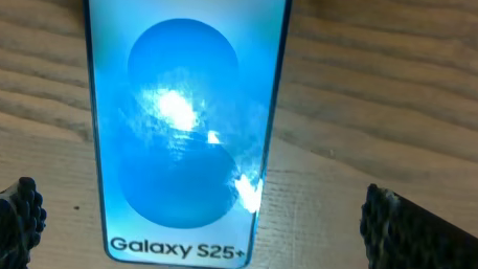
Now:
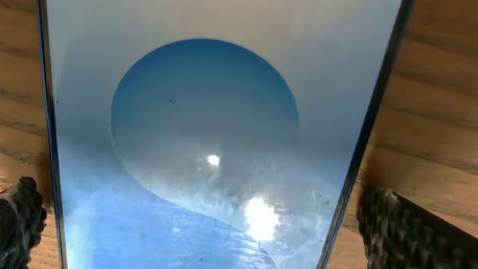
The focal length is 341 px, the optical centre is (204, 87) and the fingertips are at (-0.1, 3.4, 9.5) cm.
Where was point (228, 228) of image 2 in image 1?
[203, 139]
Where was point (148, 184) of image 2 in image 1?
[151, 112]
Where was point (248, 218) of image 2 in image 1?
[215, 130]
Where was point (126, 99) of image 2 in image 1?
[136, 56]
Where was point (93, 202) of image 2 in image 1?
[117, 126]
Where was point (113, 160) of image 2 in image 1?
[129, 96]
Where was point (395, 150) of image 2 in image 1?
[302, 84]
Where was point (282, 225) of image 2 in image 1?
[236, 134]
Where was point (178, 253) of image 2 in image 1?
[173, 159]
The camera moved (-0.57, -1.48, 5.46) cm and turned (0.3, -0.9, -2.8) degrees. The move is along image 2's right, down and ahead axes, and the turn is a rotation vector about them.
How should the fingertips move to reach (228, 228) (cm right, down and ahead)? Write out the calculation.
In image 1: (203, 139)
Lens distortion: small
With the camera's turn undone = (203, 139) rotated by (-0.3, 0.9, 2.8) degrees = (206, 141)
Shift in y = 141 - 228 = -87 px
Pixels from centre = 141 - 87 = 54 px
Depth = (focal length * move down - pixels from centre * move ahead) / shift = (341 * (-1.48) - 54 * 5.46) / (-87) = (-504.68 - 294.84) / (-87) = -799.52 / (-87) = 9.2 cm
Right of the camera = (x - centre x) * depth / focal length = (228 - 204) * 9.2 / 341 = 0.6 cm
Down from the camera = (y - centre y) * depth / focal length = (228 - 87) * 9.2 / 341 = 3.8 cm
From the fingertips = (right, down, depth) - fingertips = (0.6, 3.8, 9.2) - (-0.1, 3.4, 9.5) = (0.7, 0.4, -0.3) cm
Between the fingers? yes
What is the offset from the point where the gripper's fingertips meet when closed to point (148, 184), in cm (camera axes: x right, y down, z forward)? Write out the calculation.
In image 1: (151, 112)
Lens distortion: small
With the camera's turn undone = (151, 112) rotated by (-0.3, 0.9, 2.8) degrees = (155, 111)
Shift in y = 111 - 184 = -73 px
Pixels from centre = 111 - 87 = 24 px
Depth = (focal length * move down - pixels from centre * move ahead) / shift = (341 * (-1.48) - 24 * 5.46) / (-73) = (-504.68 - 131.04) / (-73) = -635.72 / (-73) = 8.7 cm
Right of the camera = (x - centre x) * depth / focal length = (148 - 204) * 8.7 / 341 = -1.4 cm
Down from the camera = (y - centre y) * depth / focal length = (184 - 87) * 8.7 / 341 = 2.5 cm
From the fingertips = (right, down, depth) - fingertips = (-1.4, 2.5, 8.7) - (-0.1, 3.4, 9.5) = (-1.3, -0.9, -0.8) cm
Between the fingers? maybe
